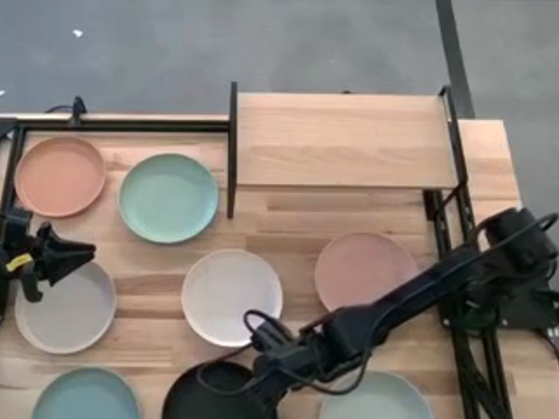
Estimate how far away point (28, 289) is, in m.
0.792
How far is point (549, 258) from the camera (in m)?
0.665
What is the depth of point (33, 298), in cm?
79.8
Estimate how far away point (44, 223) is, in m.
0.932
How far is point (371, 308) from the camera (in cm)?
73.3
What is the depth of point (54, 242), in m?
0.888
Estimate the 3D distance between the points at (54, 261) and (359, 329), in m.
0.460
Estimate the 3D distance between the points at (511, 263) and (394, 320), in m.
0.157
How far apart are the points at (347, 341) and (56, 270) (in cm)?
44.6
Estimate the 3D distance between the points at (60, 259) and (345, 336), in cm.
43.5
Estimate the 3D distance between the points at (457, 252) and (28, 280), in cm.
56.9
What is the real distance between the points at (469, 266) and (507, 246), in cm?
6.4
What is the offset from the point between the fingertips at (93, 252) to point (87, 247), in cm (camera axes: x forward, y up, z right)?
0.8, 0.8, -1.0
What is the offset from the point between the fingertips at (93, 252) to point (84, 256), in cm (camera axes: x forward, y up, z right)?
-2.0, -0.4, -0.9
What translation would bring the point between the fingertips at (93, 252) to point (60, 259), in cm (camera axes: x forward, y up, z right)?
-3.4, -0.8, -4.3
